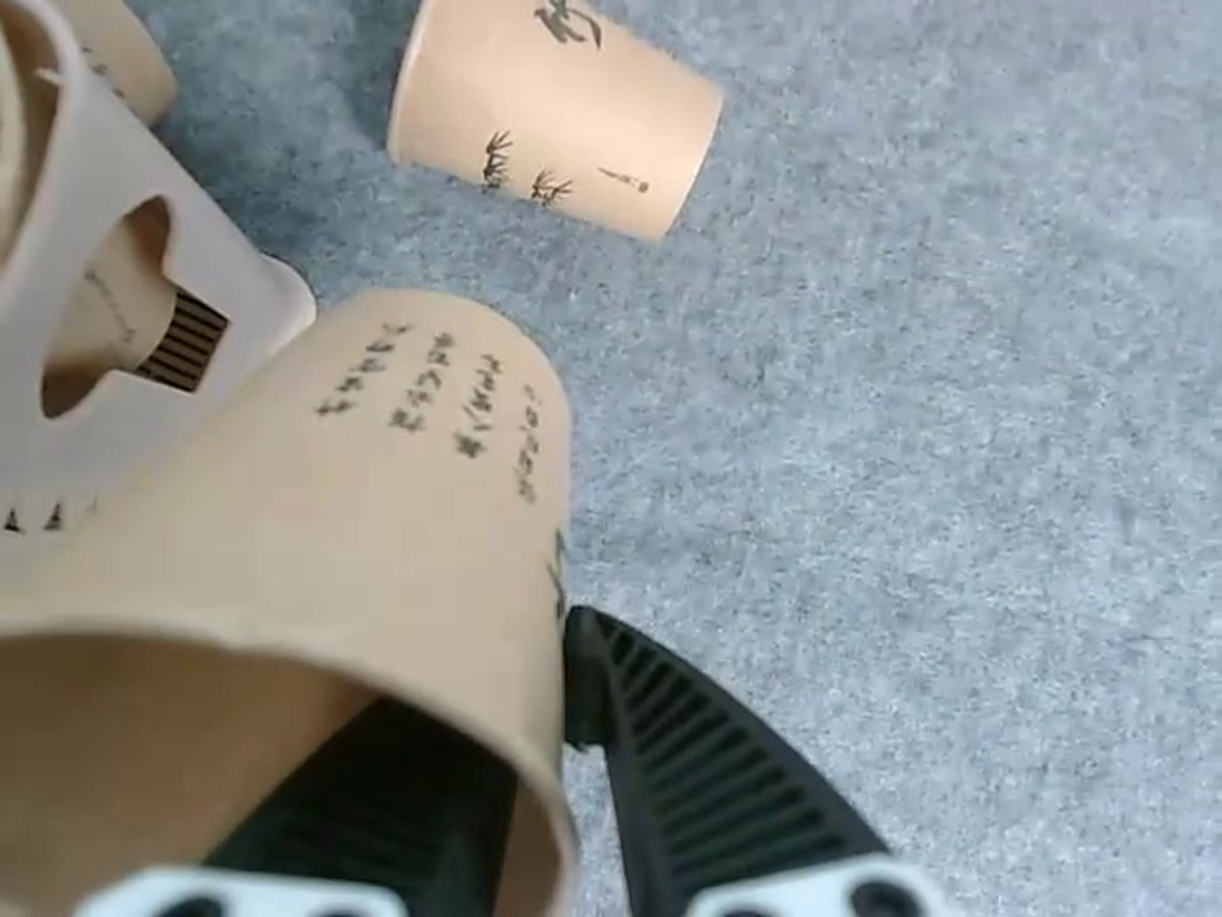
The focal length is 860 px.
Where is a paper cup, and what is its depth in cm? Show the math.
Location: (537, 100)
Opposite edges: (406, 55), (705, 149)
Span in pixels = √((705 − 406)² + (149 − 55)²) = 313 px
Physical span ≈ 8.5 cm
Distance = focal length × physical span / span in pixels = 860 × 8.5 / 313 = 23.4 cm
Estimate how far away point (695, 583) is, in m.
0.298
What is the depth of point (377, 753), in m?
0.093
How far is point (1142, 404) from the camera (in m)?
0.323
